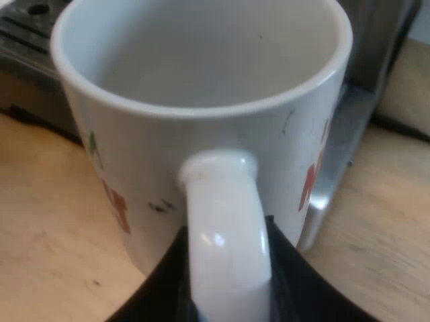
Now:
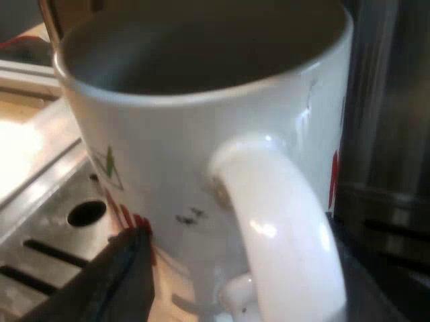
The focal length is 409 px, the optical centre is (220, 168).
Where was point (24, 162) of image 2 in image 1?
out of view
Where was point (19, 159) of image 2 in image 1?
out of view
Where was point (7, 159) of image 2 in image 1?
out of view
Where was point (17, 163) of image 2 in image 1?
out of view
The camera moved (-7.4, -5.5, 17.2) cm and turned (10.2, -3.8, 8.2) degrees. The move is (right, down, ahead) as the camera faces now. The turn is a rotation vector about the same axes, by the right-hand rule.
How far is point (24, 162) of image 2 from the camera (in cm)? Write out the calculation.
In image 1: out of view, so can't triangulate
Depth by eye ~ 24.9 cm
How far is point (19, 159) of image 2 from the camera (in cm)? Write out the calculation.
In image 1: out of view, so can't triangulate
Depth by eye ~ 25.3 cm
